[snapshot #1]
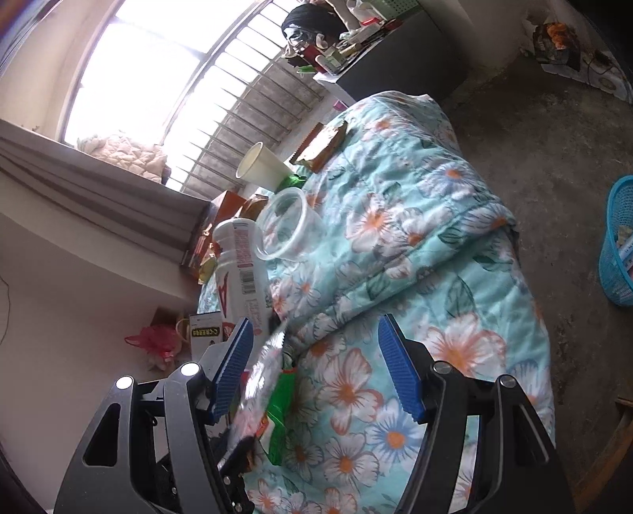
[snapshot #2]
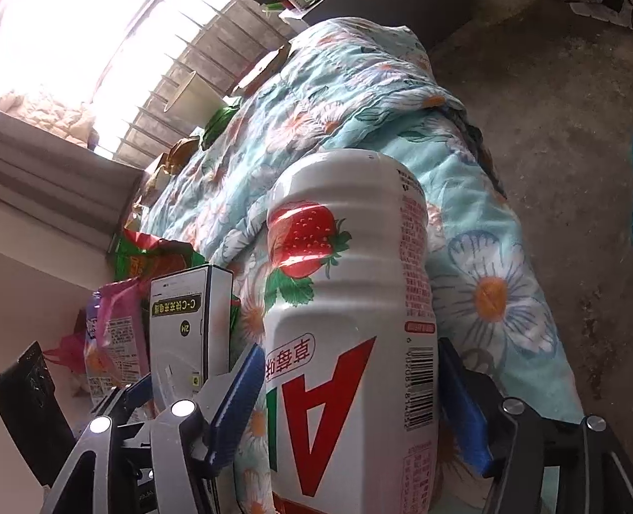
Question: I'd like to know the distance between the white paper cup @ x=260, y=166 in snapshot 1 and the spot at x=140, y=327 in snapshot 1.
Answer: About 152.1 cm.

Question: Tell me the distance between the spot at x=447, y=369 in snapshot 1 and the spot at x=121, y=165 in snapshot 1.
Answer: About 211.4 cm.

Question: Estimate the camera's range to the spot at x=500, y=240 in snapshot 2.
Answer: About 12.6 cm.

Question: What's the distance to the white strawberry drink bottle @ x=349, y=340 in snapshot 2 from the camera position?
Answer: About 7.9 cm.

